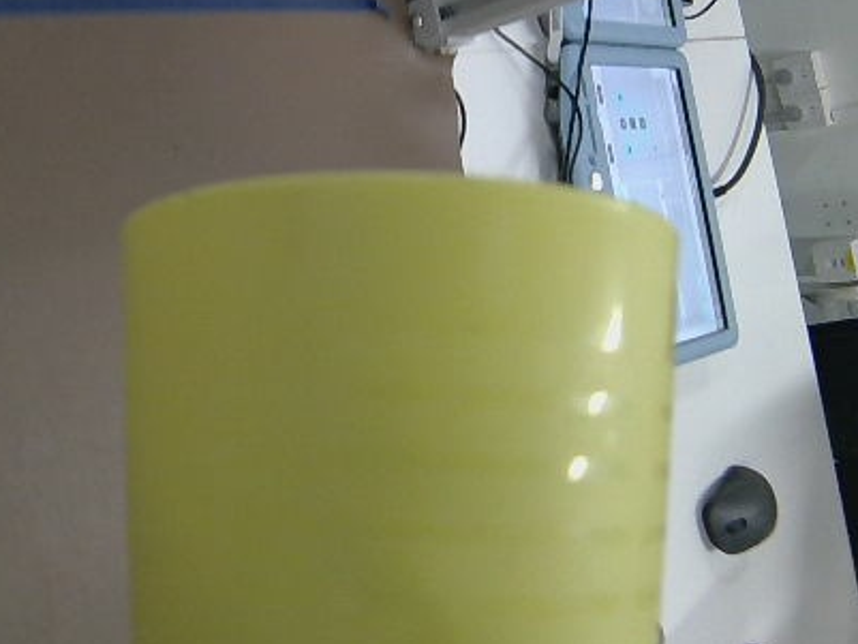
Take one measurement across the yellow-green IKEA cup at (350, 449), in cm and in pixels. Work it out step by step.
Physical size: about 6.8 cm
Edges: (129, 449), (668, 449)
Size in pixels = 668 - 129 = 539 px
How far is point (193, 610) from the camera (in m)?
0.116
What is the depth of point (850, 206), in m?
2.241
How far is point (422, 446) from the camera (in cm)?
10.5
